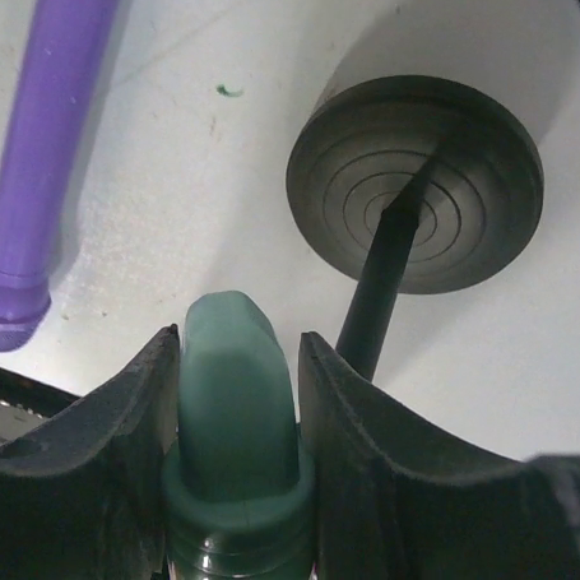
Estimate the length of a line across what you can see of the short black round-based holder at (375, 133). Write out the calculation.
Physical size ≈ 11.0 cm
Edge pixels: (287, 185), (542, 185)
Apparent size = 542 - 287 = 255 px
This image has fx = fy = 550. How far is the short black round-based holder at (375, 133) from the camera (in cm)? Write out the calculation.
Depth = focal length · physical size / apparent size = 550 · 11.0 / 255 = 23.7 cm
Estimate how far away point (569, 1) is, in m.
0.22
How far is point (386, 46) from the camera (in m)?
0.24
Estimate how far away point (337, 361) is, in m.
0.12
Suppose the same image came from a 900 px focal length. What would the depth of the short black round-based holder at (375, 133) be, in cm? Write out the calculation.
Depth = focal length · physical size / apparent size = 900 · 11.0 / 255 = 38.8 cm
